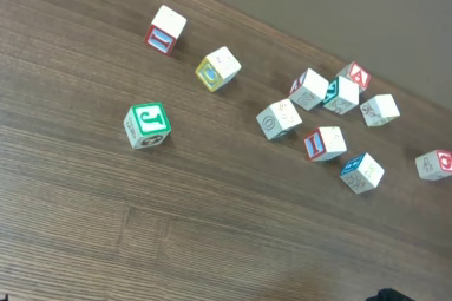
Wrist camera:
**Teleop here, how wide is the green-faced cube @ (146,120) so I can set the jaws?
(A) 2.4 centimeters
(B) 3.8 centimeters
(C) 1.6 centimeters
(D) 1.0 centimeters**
B

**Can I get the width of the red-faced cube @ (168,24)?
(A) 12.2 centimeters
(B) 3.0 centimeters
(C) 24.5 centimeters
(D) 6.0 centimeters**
B

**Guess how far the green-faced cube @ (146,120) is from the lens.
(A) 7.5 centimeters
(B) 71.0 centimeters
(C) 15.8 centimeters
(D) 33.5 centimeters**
D

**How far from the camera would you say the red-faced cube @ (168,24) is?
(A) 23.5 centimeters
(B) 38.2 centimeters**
B

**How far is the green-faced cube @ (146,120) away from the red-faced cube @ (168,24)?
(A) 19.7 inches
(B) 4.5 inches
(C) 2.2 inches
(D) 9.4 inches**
B

